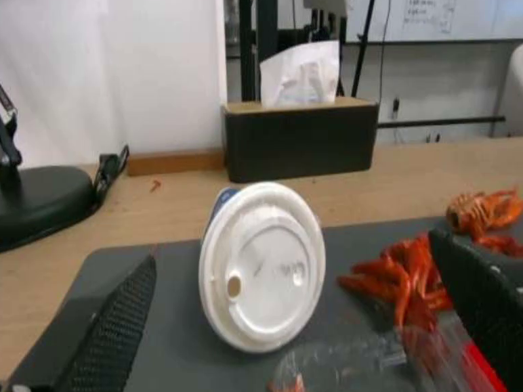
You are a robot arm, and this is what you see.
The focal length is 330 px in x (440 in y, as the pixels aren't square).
Estimate the cup at (261, 265)'s real width, not how big it looks in the image.
(A) 8.7 cm (B) 13.7 cm
A
Say the depth of the cup at (261, 265).
(A) 32.1 cm (B) 13.9 cm (C) 21.1 cm (D) 9.1 cm
C
